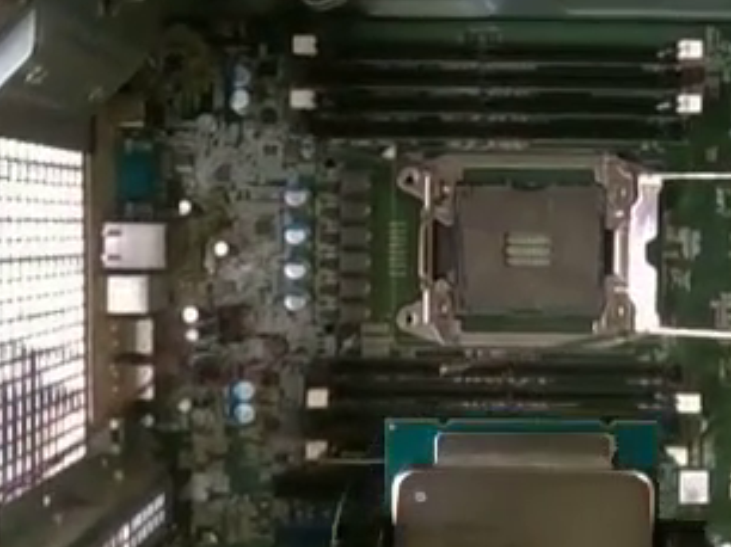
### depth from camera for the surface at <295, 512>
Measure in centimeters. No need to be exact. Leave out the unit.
39

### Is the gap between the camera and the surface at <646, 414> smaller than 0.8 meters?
yes

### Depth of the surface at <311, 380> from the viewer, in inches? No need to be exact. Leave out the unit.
15

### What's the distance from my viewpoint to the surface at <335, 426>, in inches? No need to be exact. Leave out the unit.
15

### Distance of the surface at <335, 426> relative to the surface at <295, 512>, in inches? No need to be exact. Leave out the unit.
2

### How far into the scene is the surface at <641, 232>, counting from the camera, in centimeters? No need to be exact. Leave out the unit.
36

